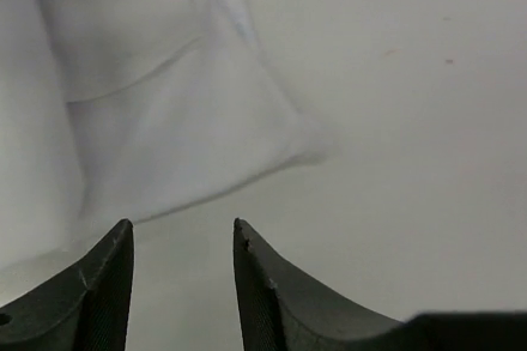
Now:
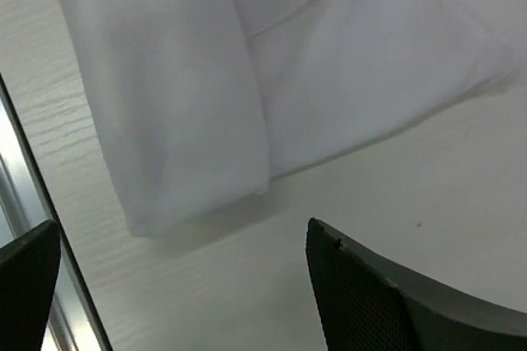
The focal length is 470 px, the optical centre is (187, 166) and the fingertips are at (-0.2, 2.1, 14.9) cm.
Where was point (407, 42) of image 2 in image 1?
[234, 118]
